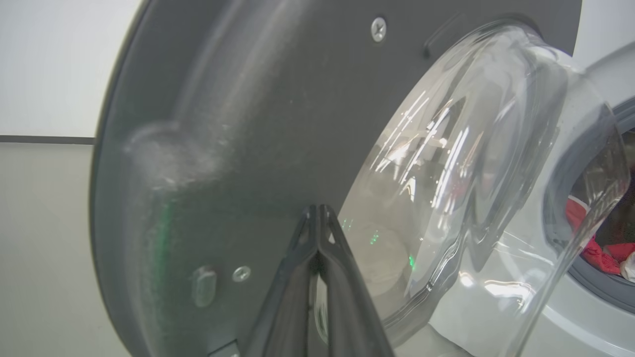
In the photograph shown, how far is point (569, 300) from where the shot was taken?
0.361 m

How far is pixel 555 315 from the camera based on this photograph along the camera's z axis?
0.374m

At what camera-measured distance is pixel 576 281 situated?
0.354 metres

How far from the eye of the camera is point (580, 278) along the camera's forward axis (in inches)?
14.00
